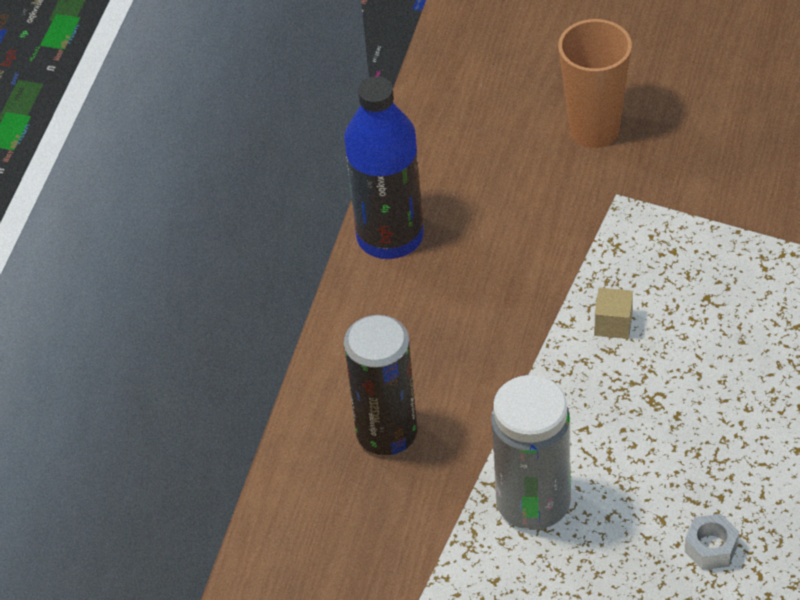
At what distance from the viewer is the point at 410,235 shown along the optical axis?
213.2cm

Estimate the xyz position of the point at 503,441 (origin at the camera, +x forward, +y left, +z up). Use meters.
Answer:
(1.862, -0.082, -0.112)

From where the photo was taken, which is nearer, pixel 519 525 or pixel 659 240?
pixel 519 525

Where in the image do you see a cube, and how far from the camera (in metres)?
(613,313), 2.049 metres

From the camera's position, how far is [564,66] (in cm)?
214.4

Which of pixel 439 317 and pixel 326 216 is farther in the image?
pixel 326 216

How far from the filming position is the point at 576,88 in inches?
84.74

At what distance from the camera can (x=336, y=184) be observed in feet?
9.765

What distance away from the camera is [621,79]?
214.9cm

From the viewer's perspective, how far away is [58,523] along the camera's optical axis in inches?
86.10

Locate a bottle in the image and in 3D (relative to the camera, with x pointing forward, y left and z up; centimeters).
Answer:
(383, 174), at (205.7, 1.4, 10.9)

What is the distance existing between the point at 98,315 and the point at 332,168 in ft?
2.600

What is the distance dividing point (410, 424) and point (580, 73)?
1.225 ft

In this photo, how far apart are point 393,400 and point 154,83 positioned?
1.538ft

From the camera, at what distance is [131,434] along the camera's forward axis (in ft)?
7.712

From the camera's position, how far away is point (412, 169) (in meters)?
2.074

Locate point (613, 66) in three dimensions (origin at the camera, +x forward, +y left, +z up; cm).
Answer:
(212.5, -19.2, 21.0)

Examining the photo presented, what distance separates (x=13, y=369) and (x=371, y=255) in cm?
34.8

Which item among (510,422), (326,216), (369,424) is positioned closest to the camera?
(510,422)
